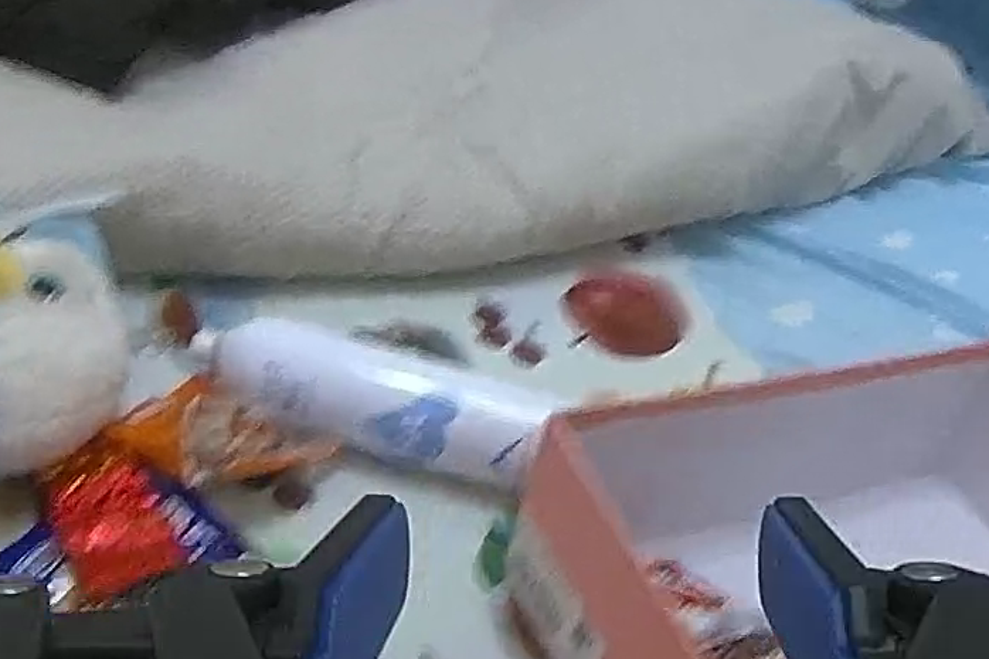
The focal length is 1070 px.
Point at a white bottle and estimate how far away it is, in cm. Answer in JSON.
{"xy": [394, 403], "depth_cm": 55.6}
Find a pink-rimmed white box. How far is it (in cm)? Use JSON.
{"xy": [954, 455], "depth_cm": 68.0}
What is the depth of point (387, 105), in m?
0.746
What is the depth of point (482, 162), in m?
0.733
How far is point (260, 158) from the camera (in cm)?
65.1
